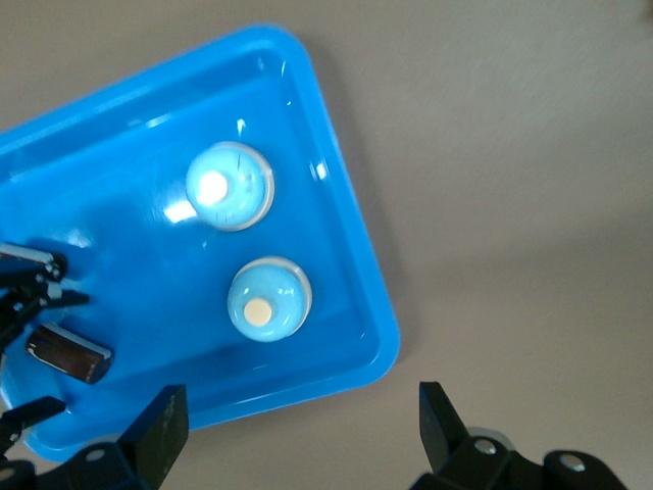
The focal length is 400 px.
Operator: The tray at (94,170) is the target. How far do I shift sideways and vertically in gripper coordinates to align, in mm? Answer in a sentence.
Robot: In the gripper's own frame, pointing the fingers straight at the tray at (94,170) calls for a shift of 180 mm left and 103 mm up.
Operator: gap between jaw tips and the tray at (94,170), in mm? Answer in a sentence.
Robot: The tray at (94,170) lies roughly 270 mm from the fingertips.
